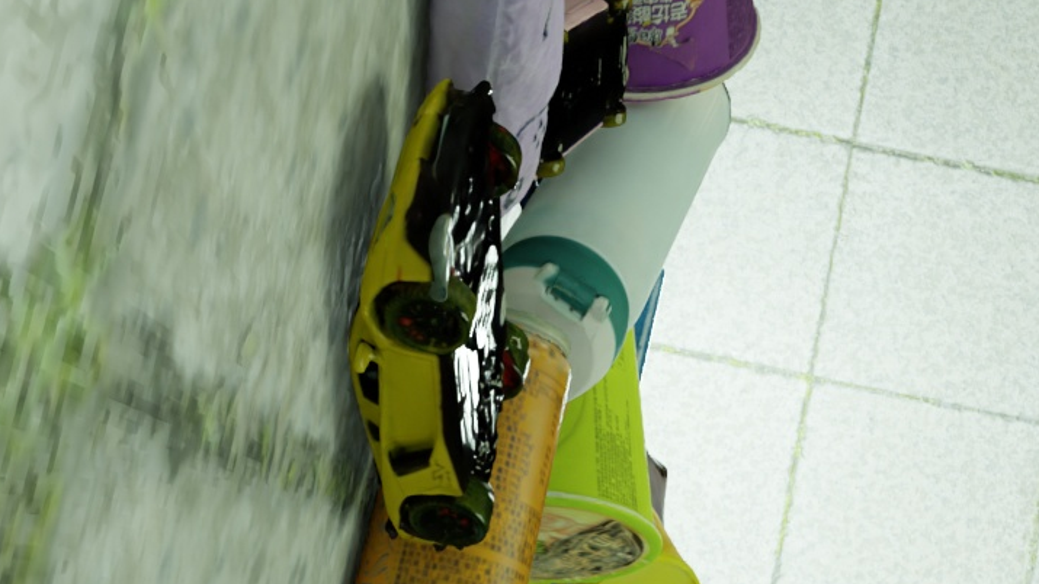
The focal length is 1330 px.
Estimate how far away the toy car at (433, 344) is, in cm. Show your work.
Opposite edges: (445, 80), (430, 544)
Physical size parallel to the image plane ≈ 12.7 cm
Size in pixels = √((445 − 430)² + (544 − 80)²) = 464 px
Depth = focal length × physical size / size in pixels = 1330 × 12.7 / 464 = 36.4 cm
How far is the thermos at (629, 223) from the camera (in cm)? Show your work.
Opposite edges: (730, 105), (565, 394)
Physical size parallel to the image plane ≈ 14.7 cm
Size in pixels = √((730 − 565)² + (394 − 105)²) = 333 px
Depth = focal length × physical size / size in pixels = 1330 × 14.7 / 333 = 58.7 cm
